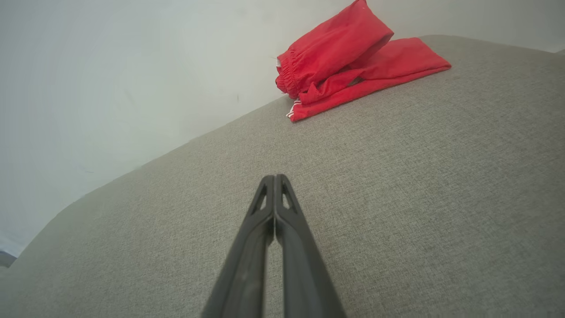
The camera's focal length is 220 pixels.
**Question:** Has the spot at pixel (402, 68) got more than 42 centimeters of space between it and the camera?
**Answer:** No.

**Question:** How far does the spot at pixel (406, 106) lie from the point of view of this shot? (Unit: centimetres) Just the number.
**Answer:** 22.6

**Question:** whats closer to the camera the spot at pixel (514, 75) or the spot at pixel (449, 276)
**Answer:** spot at pixel (449, 276)

**Question:** Depth reading at the spot at pixel (92, 294)? (Unit: centimetres) Just the number.
**Answer:** 19.4

**Question:** How far from the camera would you say the spot at pixel (116, 270) is? (Unit: centimetres) Just the number.
**Answer:** 20.2

**Question:** How far away from the viewer does the spot at pixel (188, 237) sit? (Unit: centimetres) Just the number.
**Answer:** 19.8

